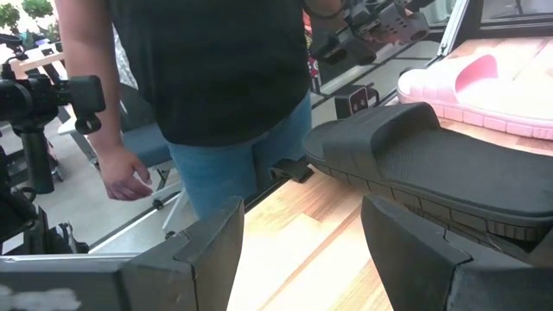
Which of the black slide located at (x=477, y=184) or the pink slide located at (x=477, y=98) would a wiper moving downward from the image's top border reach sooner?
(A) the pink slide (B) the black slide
A
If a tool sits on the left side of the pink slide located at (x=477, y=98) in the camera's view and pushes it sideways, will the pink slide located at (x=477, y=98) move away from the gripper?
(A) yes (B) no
A
